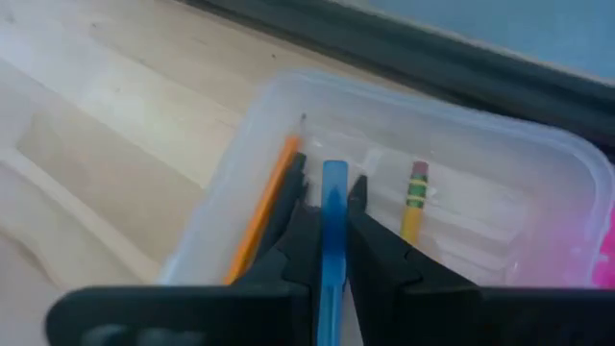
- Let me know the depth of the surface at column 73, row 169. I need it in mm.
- The surface at column 73, row 169 sits about 199 mm away.
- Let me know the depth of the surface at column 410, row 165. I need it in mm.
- The surface at column 410, row 165 sits about 152 mm away.
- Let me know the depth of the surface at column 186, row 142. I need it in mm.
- The surface at column 186, row 142 sits about 188 mm away.
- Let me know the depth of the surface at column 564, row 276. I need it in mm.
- The surface at column 564, row 276 sits about 110 mm away.
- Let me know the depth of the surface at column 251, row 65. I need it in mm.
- The surface at column 251, row 65 sits about 192 mm away.
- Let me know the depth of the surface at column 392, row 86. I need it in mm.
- The surface at column 392, row 86 sits about 164 mm away.
